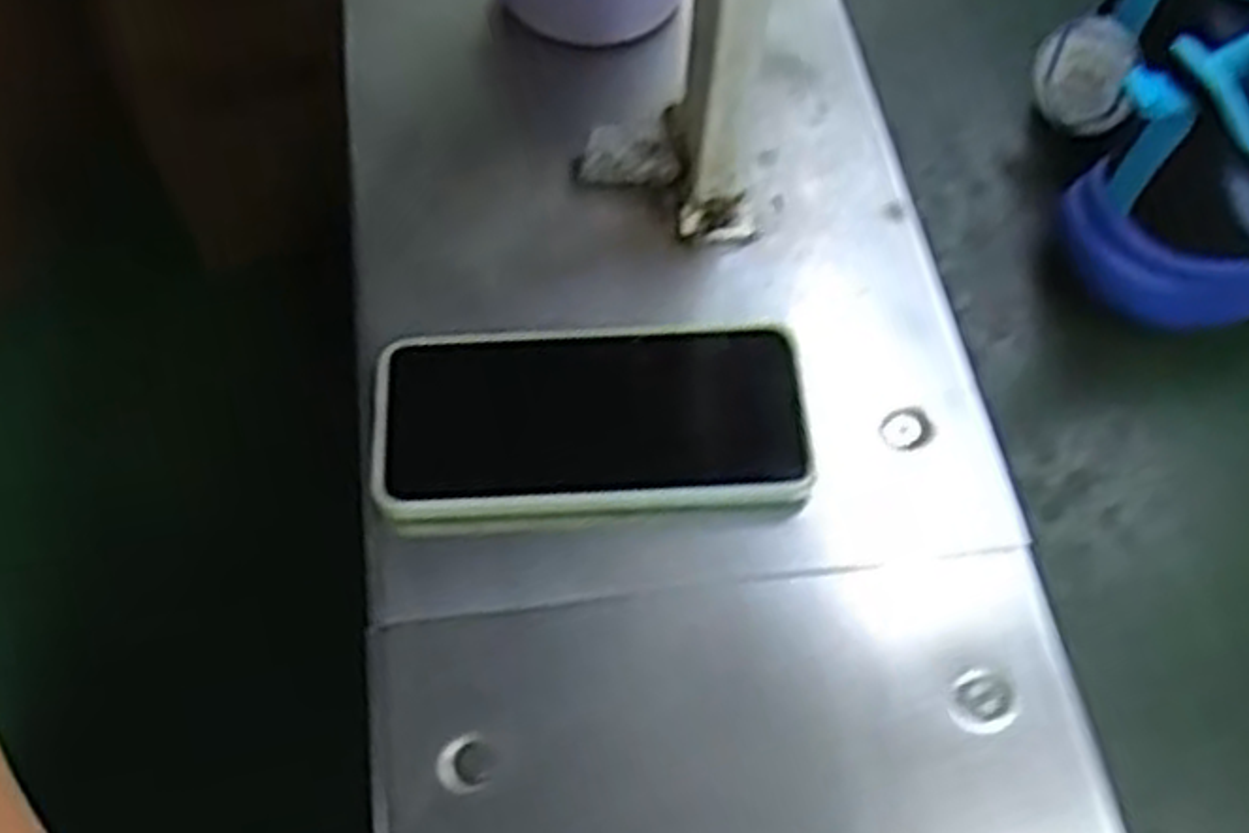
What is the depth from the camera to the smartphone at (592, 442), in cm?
51.0
